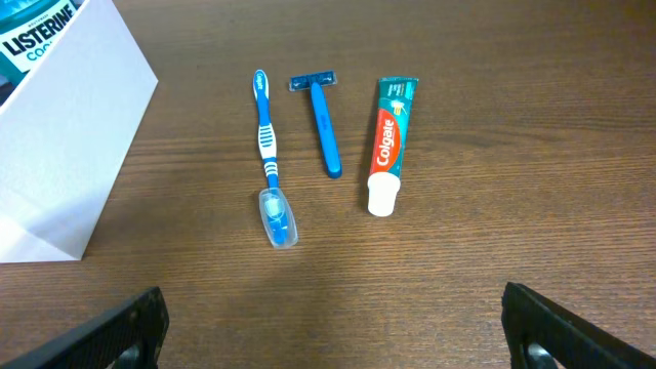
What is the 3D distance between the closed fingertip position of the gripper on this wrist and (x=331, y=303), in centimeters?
10.6

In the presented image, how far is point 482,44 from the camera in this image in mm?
329

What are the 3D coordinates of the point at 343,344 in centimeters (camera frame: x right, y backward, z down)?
(1.0, -18.2, 8.9)

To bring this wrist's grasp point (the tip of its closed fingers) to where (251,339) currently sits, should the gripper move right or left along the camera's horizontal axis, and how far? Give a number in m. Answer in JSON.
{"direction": "left", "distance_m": 0.041}

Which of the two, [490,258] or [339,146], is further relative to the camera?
[339,146]

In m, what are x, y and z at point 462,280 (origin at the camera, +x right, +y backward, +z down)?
(0.082, -0.197, 0.058)

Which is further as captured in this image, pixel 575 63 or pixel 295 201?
pixel 575 63

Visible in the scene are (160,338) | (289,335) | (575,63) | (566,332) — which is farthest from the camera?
(575,63)

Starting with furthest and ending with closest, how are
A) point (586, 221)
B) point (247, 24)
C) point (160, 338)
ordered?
1. point (247, 24)
2. point (586, 221)
3. point (160, 338)

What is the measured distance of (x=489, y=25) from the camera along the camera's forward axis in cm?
34.9

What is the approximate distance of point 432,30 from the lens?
0.350m

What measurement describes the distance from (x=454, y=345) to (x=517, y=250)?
0.073 meters

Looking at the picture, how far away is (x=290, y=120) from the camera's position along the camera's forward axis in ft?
0.936

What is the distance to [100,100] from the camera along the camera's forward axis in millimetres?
244

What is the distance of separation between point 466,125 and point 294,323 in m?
0.199

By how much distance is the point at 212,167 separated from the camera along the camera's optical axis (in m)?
0.262

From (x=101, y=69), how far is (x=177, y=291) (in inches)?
6.90

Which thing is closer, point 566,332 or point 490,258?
point 566,332

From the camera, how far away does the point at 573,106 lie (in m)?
0.272

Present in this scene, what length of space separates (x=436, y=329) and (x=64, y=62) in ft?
0.920

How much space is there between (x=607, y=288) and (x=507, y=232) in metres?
0.058

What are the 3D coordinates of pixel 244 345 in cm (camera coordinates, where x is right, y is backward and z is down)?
(-4.5, -18.5, 9.1)

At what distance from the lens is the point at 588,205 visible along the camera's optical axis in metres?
0.220

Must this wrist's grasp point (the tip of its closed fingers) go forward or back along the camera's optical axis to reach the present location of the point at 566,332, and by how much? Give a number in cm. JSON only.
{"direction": "back", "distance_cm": 2.6}

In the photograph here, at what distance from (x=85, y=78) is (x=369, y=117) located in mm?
212

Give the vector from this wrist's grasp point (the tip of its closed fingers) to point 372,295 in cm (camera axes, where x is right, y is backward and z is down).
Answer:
(2.8, -10.1, 3.2)

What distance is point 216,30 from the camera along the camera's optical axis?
38.0 centimetres
